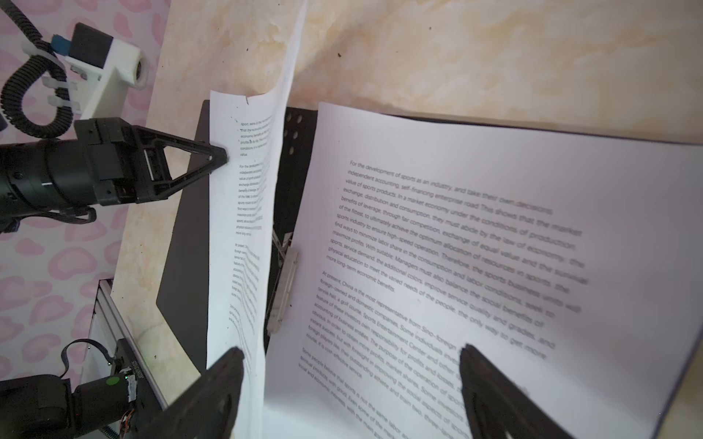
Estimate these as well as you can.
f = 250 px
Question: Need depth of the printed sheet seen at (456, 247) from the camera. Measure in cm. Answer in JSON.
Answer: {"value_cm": 14.5}

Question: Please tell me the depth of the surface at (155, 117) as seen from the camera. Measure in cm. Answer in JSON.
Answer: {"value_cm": 47.5}

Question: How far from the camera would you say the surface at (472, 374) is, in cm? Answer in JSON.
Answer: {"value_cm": 8.3}

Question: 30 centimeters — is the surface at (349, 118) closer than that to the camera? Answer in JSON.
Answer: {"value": true}

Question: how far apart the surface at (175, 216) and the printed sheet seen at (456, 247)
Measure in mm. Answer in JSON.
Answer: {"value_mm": 412}

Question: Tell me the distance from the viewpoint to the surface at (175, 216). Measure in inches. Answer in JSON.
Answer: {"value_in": 15.1}

